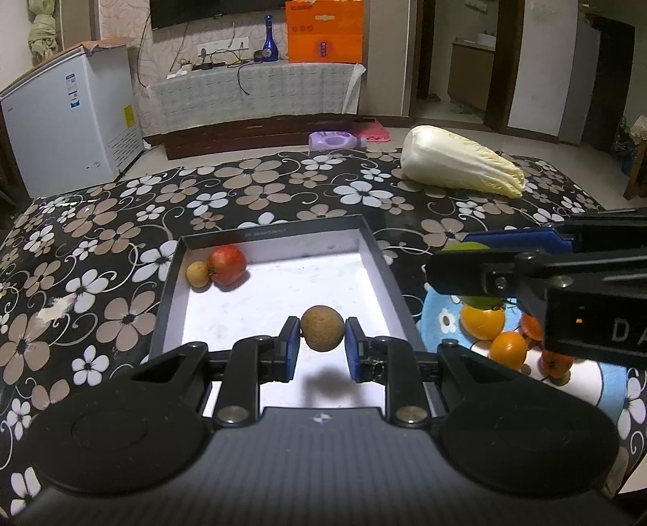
Can you tell how far the small yellow fruit at x=198, y=274 is from the camera, in centimetres? Digits only. Answer: 25.1
Tell me how far into the scene the black floral cloth at x=263, y=190 sits, measured from the camera. In centimetres, please. Digits only. Answer: 40.1
What is the depth value of the black-walled tray at x=167, y=291, in centimetres? Digits only. Answer: 21.3
Report the depth value at the napa cabbage at x=459, y=167. In centimetres, please. Digits only. Answer: 37.1
